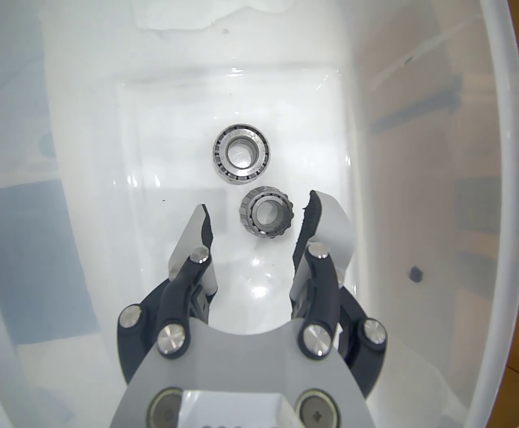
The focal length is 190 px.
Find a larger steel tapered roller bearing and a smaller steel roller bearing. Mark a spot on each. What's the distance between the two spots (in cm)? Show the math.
Larger steel tapered roller bearing: at (241, 153), depth ≈ 13.7 cm
Smaller steel roller bearing: at (266, 212), depth ≈ 14.5 cm
Difference in the image plane ≈ 4.6 cm
Depth difference = 14.5 − 13.7 = 0.8 cm
Total distance = √(difference in the image plane² + depth difference²) = √(4.6² + 0.8²) = 4.7 cm
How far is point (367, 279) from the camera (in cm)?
16.2
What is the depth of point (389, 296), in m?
0.145
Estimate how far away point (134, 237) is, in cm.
13.8
